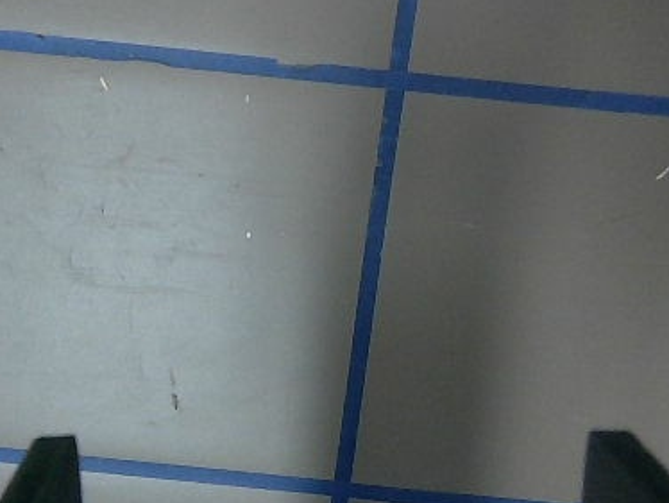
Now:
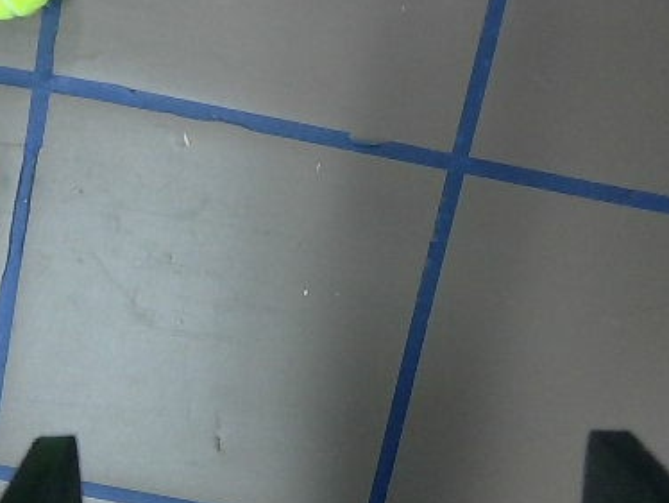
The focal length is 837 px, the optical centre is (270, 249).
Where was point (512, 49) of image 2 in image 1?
out of view
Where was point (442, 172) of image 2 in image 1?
[380, 92]
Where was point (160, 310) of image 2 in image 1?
[98, 267]
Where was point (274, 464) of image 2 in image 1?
[236, 418]
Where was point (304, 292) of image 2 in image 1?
[247, 235]
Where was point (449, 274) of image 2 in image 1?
[400, 201]
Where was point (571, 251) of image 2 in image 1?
[528, 164]
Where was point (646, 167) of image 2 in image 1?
[602, 64]
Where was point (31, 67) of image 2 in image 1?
out of view
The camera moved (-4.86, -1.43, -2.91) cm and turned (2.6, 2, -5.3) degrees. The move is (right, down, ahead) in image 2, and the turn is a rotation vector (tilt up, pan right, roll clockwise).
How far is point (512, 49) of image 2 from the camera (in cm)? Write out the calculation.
In image 1: out of view, so can't triangulate
Depth by eye ≈ 46.3 cm
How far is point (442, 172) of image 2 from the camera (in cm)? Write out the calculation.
In image 1: (380, 92)
Lens distortion: small
With the camera's turn undone = (380, 92) rotated by (-2.6, -2, 5.3) degrees = (362, 141)
Shift in x = 362 - 442 = -80 px
Pixels from centre = 362 - 270 = 92 px
Depth = (focal length * move right - pixels from centre * move ahead) / shift = (837 * (-4.86) - 92 * (-2.91)) / (-80) = (-4067.82 - (-267.72)) / (-80) = -3800.1 / (-80) = 47.5 cm
